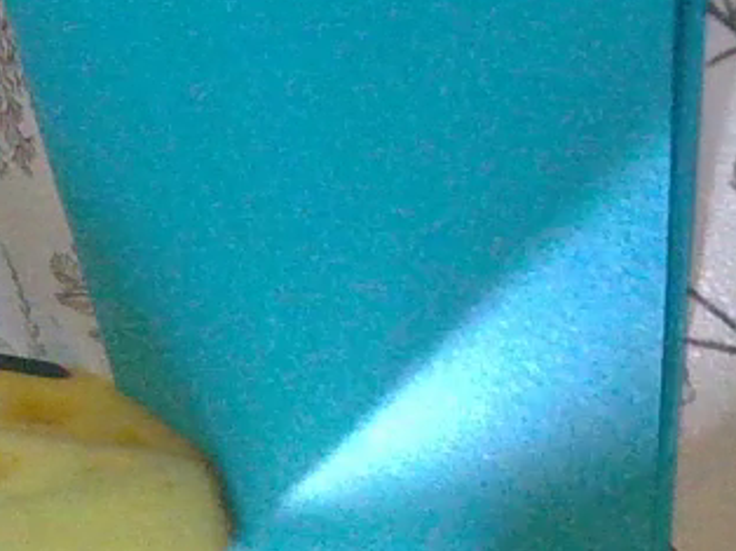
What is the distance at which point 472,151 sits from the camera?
7.0cm

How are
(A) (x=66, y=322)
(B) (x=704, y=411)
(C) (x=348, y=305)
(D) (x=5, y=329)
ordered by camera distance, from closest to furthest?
1. (B) (x=704, y=411)
2. (C) (x=348, y=305)
3. (A) (x=66, y=322)
4. (D) (x=5, y=329)

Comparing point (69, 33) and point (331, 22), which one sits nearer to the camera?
point (331, 22)

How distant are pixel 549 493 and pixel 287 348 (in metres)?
0.037

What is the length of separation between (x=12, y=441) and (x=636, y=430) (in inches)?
3.52

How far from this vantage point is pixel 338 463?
0.339 ft

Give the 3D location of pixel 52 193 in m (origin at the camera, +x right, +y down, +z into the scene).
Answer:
(-0.045, -0.012, 0.139)

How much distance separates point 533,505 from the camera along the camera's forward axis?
0.262 ft

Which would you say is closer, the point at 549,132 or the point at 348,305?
the point at 549,132

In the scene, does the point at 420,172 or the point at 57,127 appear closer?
the point at 420,172

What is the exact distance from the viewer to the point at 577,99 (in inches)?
2.38

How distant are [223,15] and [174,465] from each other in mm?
63

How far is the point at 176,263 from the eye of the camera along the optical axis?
4.57 inches

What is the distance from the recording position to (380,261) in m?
0.084

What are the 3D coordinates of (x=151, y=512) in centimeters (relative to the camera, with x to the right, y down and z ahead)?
(-2.8, 3.1, 12.3)

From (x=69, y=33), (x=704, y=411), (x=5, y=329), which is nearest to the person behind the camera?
(x=704, y=411)

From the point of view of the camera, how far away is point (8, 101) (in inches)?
5.49

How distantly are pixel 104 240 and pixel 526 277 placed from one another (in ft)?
0.254

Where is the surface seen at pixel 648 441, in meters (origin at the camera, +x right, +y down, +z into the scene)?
(0.021, 0.013, 0.067)

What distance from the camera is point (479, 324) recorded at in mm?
77

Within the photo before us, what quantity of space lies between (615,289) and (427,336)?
23 mm

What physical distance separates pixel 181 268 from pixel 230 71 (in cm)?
3.2

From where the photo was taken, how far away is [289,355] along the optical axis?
10.3cm
